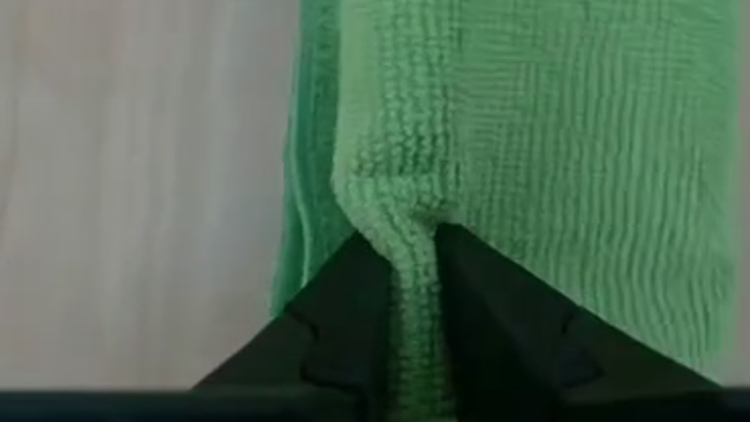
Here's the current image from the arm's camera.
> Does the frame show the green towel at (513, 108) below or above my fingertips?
above
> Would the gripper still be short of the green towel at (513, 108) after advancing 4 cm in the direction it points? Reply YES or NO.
NO
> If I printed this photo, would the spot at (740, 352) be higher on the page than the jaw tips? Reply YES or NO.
NO
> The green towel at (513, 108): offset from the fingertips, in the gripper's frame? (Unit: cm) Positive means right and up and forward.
[1.9, 2.0, 1.9]
